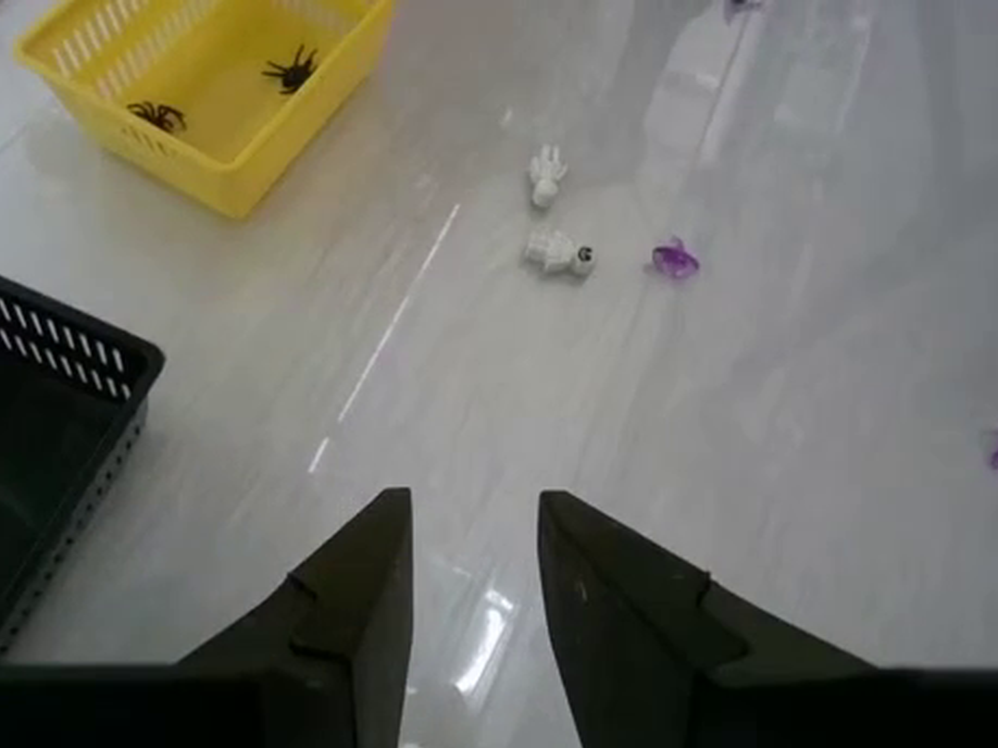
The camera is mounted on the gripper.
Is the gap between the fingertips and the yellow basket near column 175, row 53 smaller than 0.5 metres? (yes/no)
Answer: Yes
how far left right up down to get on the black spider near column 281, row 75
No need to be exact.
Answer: Left: 0.08 metres and up: 0.09 metres
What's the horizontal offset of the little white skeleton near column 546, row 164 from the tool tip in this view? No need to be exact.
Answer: Right: 0.06 metres
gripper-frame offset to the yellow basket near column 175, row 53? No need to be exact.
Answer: Left: 0.13 metres, up: 0.10 metres and forward: 0.30 metres
